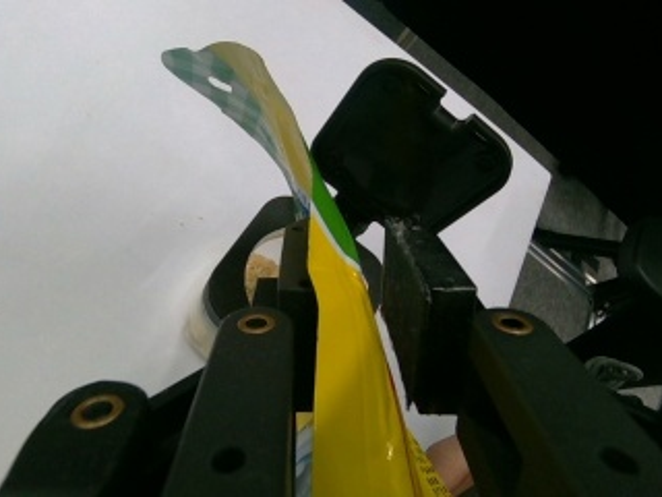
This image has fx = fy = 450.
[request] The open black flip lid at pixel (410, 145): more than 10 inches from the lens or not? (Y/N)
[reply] N
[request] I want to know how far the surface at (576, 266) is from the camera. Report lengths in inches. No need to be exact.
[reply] About 56 inches
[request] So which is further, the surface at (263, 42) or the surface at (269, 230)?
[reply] The surface at (263, 42)
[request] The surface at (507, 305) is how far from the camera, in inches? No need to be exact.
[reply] About 14 inches
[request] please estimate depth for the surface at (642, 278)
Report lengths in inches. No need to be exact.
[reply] About 14 inches
